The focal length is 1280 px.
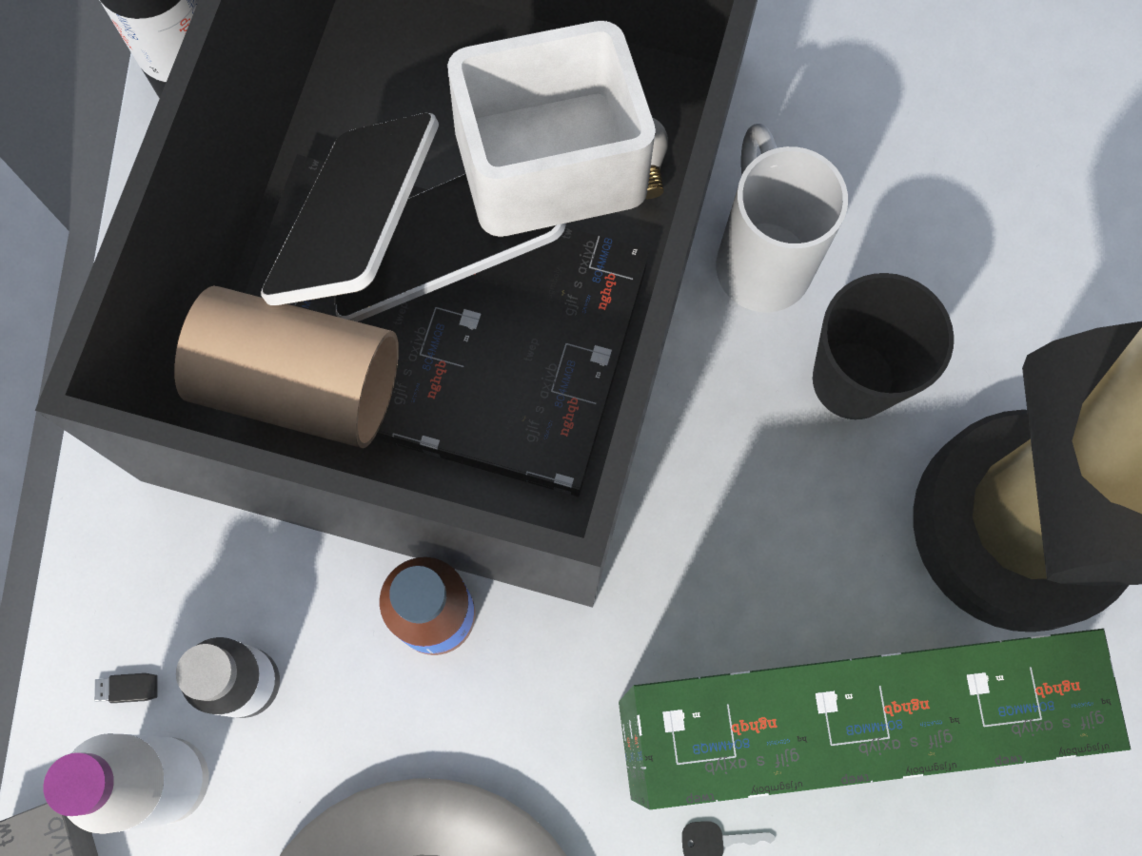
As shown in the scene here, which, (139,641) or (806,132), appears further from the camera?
(806,132)

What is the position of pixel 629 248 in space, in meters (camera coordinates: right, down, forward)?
(0.038, -0.117, 0.834)

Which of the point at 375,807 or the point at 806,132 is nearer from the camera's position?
the point at 375,807

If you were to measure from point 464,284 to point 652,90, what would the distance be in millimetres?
199

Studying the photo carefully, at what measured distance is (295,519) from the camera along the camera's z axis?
2.591 feet

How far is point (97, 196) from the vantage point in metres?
1.599

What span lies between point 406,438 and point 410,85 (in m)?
0.261

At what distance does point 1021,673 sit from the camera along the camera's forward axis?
2.037 ft

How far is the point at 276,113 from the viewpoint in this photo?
0.850 m

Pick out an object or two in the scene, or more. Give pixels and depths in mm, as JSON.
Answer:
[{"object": "box", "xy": [871, 719], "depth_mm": 615}, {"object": "mug", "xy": [286, 365], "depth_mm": 702}]

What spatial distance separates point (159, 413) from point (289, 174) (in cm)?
18.1

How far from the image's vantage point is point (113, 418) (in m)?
0.654

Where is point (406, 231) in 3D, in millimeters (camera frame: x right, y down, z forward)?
(-103, -123, 800)

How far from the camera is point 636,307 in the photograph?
2.783ft

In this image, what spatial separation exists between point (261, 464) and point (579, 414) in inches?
8.93

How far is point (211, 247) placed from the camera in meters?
0.800

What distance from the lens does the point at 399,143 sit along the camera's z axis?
77.3 cm

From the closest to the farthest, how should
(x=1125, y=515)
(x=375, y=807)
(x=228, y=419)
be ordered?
(x=1125, y=515), (x=375, y=807), (x=228, y=419)
